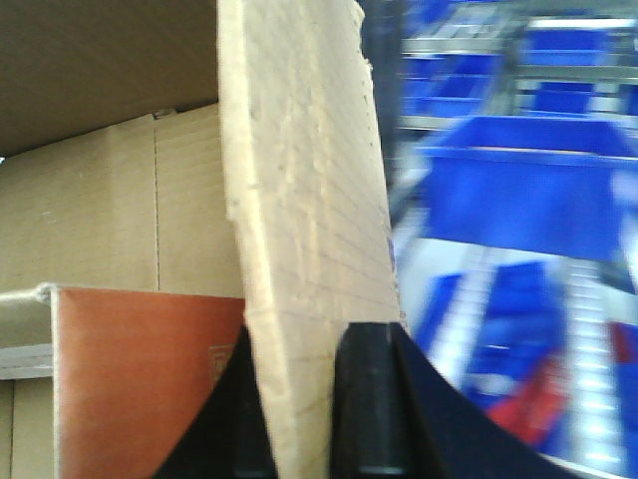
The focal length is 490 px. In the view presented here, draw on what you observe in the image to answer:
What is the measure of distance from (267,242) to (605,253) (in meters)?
0.83

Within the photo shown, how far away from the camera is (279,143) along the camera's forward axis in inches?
3.95

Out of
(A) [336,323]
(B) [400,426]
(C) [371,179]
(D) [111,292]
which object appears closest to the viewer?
(B) [400,426]

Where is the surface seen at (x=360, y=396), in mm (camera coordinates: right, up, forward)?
(7, -31, 87)

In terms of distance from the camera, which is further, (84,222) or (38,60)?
(84,222)

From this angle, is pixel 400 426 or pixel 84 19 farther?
pixel 84 19

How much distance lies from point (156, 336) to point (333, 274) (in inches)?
3.10

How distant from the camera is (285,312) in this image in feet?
0.28

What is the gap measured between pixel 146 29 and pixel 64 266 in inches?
7.61

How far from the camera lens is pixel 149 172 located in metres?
0.35

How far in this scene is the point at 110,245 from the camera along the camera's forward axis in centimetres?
35.4

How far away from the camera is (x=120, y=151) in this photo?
1.190ft

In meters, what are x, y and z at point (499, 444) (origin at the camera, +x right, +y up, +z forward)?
(0.025, -0.030, 0.069)

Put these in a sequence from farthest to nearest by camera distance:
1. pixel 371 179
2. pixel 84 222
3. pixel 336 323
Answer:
pixel 84 222, pixel 371 179, pixel 336 323

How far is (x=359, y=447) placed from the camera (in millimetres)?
76

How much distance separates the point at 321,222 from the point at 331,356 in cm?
3.3

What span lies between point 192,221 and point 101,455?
21.1 cm

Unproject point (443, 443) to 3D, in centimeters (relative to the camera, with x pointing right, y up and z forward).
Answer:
(1.7, -3.0, 6.8)

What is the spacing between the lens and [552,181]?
75.7cm

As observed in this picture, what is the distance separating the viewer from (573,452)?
490 mm

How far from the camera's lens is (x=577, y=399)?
563mm

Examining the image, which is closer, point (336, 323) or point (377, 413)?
point (377, 413)

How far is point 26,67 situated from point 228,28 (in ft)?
0.81
